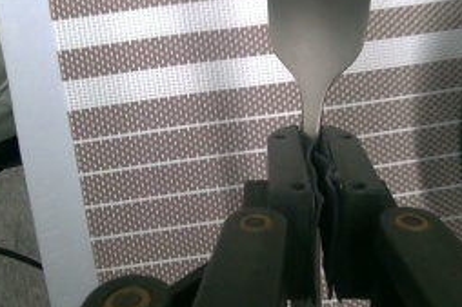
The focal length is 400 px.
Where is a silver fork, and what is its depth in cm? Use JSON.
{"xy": [319, 4], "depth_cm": 9.4}
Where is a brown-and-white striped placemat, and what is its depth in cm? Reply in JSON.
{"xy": [179, 86], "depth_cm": 15.0}
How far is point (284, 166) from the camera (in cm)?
8.6
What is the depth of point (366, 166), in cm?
8.5
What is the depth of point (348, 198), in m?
0.075
